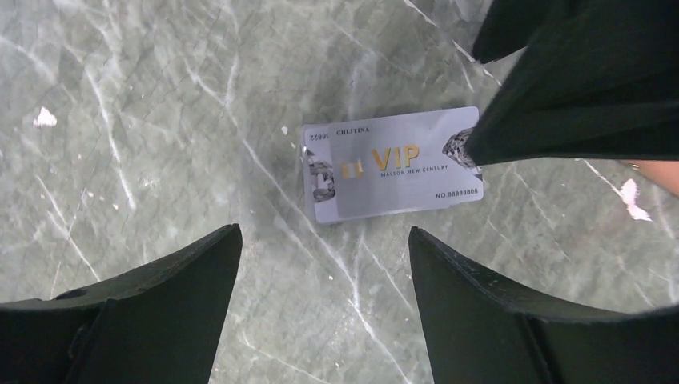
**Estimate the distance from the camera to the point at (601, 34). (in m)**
0.091

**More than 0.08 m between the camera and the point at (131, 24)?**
Yes

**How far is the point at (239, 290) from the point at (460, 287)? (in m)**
0.164

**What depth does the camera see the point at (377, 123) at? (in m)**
0.193

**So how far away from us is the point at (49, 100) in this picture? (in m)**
0.195

